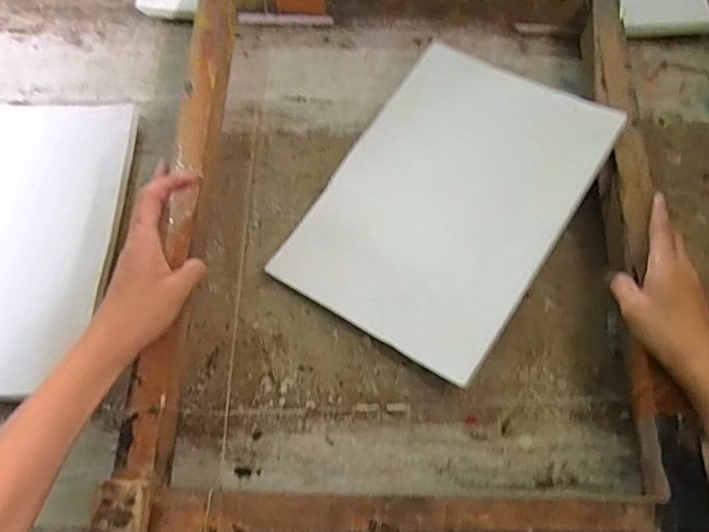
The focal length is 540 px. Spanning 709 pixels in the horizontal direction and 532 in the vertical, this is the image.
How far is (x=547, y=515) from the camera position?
34.8cm

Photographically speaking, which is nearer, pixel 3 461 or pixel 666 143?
pixel 3 461

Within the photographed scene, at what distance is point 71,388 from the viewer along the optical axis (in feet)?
1.13

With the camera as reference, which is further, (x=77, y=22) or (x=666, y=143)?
(x=77, y=22)

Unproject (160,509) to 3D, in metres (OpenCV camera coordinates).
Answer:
(-0.126, 0.160, 0.360)

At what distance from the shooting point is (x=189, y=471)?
1.348 feet

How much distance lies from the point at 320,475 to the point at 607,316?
269mm

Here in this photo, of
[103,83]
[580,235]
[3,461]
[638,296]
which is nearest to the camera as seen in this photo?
[3,461]

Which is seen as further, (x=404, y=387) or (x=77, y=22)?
(x=77, y=22)

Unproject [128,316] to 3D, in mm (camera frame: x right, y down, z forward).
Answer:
(-149, 34, 370)

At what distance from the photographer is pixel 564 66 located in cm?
54.2

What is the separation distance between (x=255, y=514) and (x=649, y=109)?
19.88 inches

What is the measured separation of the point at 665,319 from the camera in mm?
357

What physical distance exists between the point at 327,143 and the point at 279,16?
151 millimetres

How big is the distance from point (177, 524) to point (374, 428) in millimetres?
150

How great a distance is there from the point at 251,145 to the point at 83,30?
0.757 ft

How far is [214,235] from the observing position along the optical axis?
47.8 centimetres

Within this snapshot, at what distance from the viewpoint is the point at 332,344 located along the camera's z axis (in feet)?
1.46

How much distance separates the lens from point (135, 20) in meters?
0.58

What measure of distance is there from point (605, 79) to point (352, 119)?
237 mm

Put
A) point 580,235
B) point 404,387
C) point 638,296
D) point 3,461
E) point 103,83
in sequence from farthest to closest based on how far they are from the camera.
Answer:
1. point 103,83
2. point 580,235
3. point 404,387
4. point 638,296
5. point 3,461

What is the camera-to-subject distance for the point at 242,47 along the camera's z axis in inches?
22.25

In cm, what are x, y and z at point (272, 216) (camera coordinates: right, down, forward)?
(-7.2, -4.4, 49.0)
